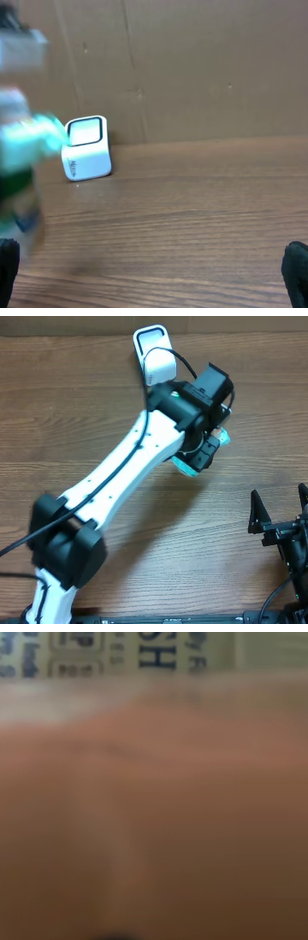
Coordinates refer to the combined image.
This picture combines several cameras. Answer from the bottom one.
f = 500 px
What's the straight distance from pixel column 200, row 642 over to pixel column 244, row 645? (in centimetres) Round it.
~1 centimetre
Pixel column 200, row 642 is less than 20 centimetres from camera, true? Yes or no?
Yes
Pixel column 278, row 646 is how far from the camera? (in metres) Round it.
Maybe 0.10 metres.
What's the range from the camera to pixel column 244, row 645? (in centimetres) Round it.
10 centimetres or so.
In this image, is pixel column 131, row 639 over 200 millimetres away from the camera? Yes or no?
No
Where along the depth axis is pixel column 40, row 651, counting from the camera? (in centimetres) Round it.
10 centimetres from the camera.
